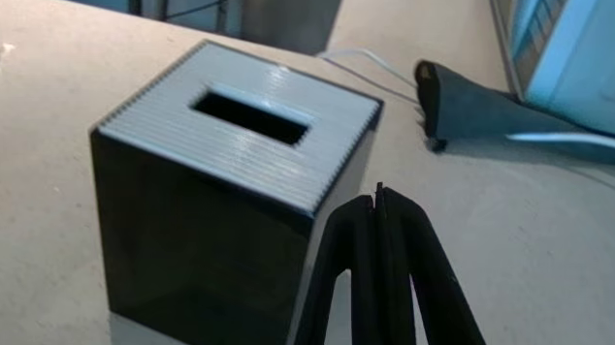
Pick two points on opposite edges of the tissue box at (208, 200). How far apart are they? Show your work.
Real size ≈ 18.9 cm
Opposite edges: (157, 329), (265, 60)
Size in the image = √((265 - 157)² + (329 - 60)²) = 290 px
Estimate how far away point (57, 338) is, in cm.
40.7
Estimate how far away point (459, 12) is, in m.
0.896
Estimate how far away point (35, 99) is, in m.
0.587
